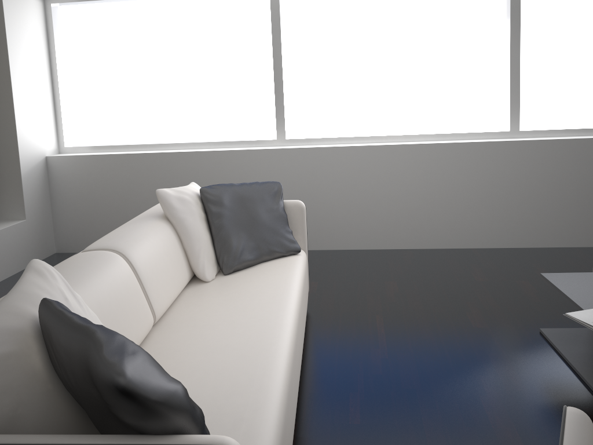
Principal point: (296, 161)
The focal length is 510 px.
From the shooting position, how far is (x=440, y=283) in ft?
11.2

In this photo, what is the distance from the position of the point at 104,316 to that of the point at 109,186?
115 inches

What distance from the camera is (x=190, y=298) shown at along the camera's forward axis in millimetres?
2358

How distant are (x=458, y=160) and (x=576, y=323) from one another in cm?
161

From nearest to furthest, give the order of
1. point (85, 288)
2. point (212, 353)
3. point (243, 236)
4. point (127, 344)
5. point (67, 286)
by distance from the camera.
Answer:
point (127, 344), point (67, 286), point (85, 288), point (212, 353), point (243, 236)

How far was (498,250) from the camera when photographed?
4.09 meters

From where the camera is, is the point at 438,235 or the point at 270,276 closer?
the point at 270,276

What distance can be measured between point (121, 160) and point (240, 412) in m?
3.33

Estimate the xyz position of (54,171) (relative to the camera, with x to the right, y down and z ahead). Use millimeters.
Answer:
(-2126, 92, 4473)

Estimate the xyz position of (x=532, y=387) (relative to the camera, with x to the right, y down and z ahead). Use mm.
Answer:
(1003, 960, 2167)

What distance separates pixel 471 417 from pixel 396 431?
12.1 inches

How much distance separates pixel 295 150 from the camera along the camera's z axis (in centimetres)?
422

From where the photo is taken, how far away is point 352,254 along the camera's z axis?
413 centimetres

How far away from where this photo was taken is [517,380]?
222 centimetres

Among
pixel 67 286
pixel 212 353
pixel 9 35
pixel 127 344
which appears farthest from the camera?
pixel 9 35

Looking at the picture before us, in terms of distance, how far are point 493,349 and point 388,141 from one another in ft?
7.02

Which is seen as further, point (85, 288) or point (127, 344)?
point (85, 288)

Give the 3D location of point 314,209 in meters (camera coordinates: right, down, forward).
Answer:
(0.15, 0.40, 4.26)

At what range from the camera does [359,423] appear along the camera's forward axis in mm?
1977

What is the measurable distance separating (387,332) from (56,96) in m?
3.58

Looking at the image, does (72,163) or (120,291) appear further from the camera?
(72,163)

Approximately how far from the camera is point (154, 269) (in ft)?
7.16

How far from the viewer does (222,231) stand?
8.92ft
